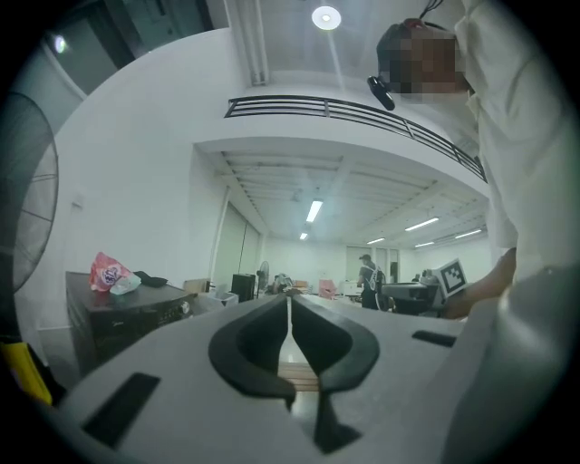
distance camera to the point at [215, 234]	223.8 centimetres
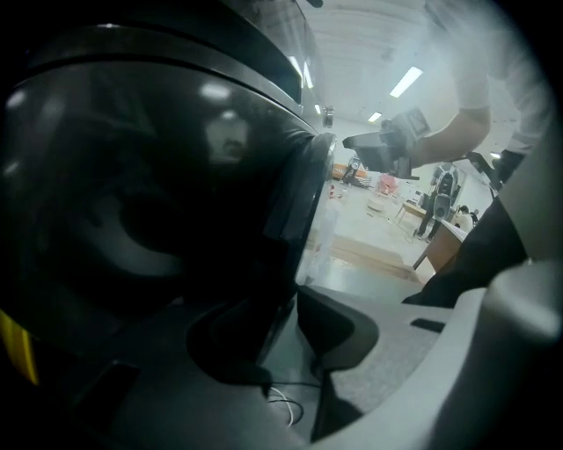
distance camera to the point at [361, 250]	132.8 centimetres
